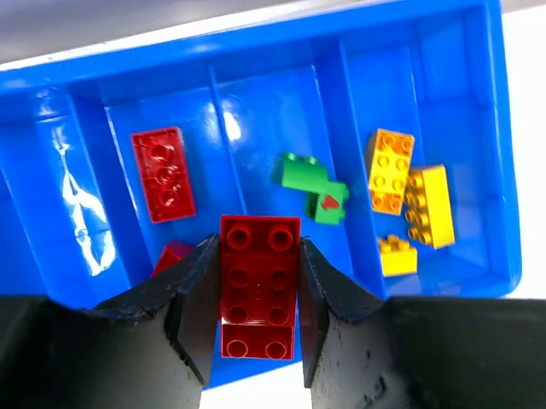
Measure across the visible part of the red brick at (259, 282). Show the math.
Physical span ≈ 6.0 cm
Edges: (258, 358), (260, 216)
Span in pixels = sqrt((260 - 258)^2 + (358 - 216)^2) = 142 px
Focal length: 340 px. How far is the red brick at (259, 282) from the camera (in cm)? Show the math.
Depth = focal length * physical span / span in pixels = 340 * 6.0 / 142 = 14.4 cm
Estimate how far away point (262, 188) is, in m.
0.269
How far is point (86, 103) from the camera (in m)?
0.207
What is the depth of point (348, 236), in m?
0.282
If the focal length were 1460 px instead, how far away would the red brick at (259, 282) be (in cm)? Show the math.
Depth = focal length * physical span / span in pixels = 1460 * 6.0 / 142 = 61.7 cm
